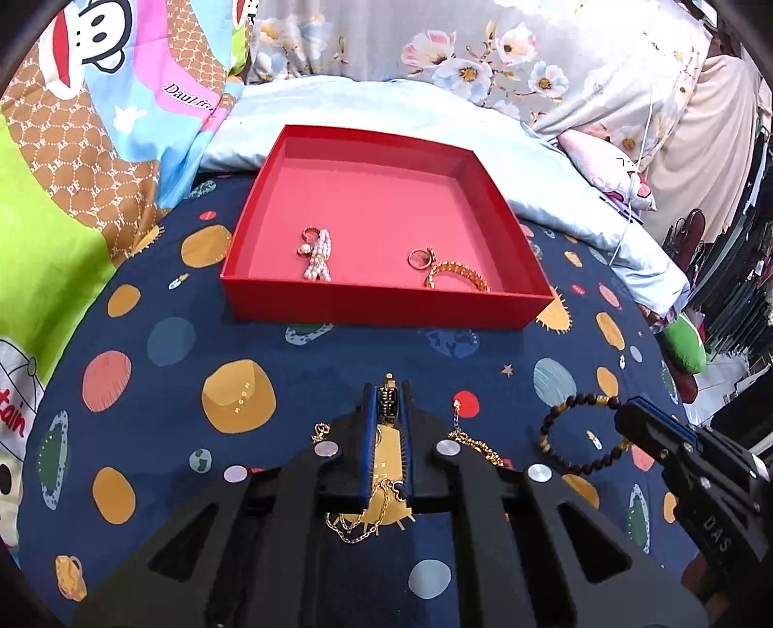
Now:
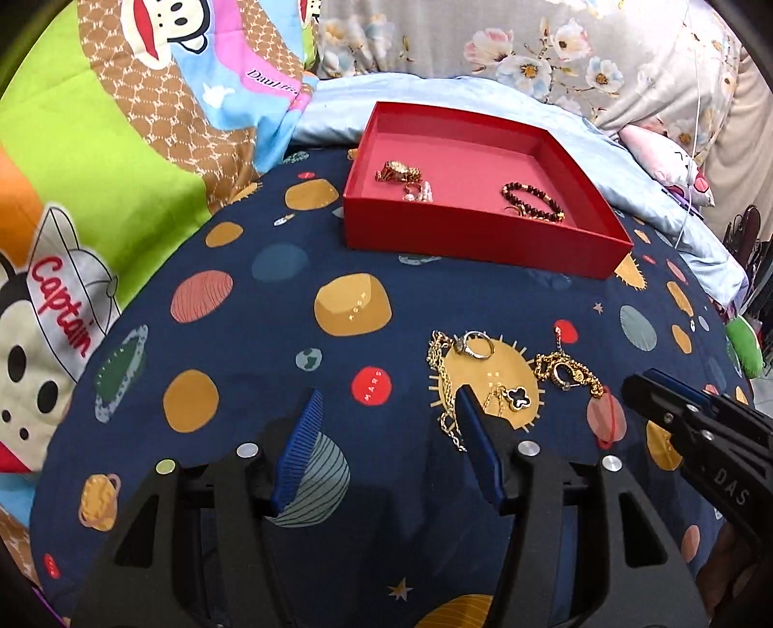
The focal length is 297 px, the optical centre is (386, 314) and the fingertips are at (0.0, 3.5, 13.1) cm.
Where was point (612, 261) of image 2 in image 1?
[531, 313]
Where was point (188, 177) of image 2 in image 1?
[87, 235]
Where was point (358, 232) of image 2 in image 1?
[244, 306]
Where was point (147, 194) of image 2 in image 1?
[46, 268]
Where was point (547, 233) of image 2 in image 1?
[454, 299]
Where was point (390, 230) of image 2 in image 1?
[277, 302]
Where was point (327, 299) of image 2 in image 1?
[214, 391]
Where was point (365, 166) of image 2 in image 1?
[261, 211]
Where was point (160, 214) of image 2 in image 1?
[62, 285]
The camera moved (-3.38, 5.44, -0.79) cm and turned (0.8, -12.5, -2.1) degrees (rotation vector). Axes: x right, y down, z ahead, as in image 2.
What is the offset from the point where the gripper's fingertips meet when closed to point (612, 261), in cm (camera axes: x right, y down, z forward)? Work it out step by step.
Match in image 1: (531, 313)
Lens distortion: too large to triangulate
Depth by eye ≈ 20.0 cm
Right of the camera ≈ 19.6 cm
Down from the camera ≈ -4.5 cm
From the fingertips = (right, down, depth) - fingertips = (19.6, -4.5, 20.0) - (0.0, 3.5, 13.1) = (19.6, -8.0, 6.9) cm
Between the fingers? no
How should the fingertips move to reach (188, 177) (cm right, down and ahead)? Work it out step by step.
Match in image 1: (87, 235)
Lens distortion: too large to triangulate
Depth by eye ≈ 21.8 cm
Right of the camera ≈ -19.2 cm
Down from the camera ≈ -13.3 cm
From the fingertips = (right, down, depth) - fingertips = (-19.2, -13.3, 21.8) - (0.0, 3.5, 13.1) = (-19.2, -16.8, 8.7) cm
Between the fingers? no
